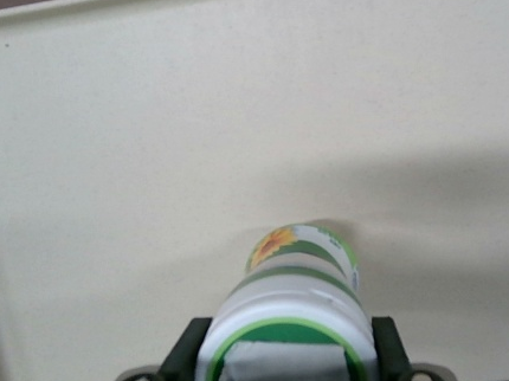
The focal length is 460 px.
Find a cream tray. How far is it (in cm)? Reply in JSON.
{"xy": [116, 129], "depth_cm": 22.8}
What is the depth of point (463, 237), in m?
0.226
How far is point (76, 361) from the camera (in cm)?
25.1
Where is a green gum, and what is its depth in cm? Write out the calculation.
Location: (291, 301)
Edge pixels: (203, 342), (374, 342)
Span in pixels = 374 - 203 = 171 px
Physical span ≈ 4.8 cm
Distance = focal length × physical span / span in pixels = 460 × 4.8 / 171 = 12.9 cm
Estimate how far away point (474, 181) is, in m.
0.222
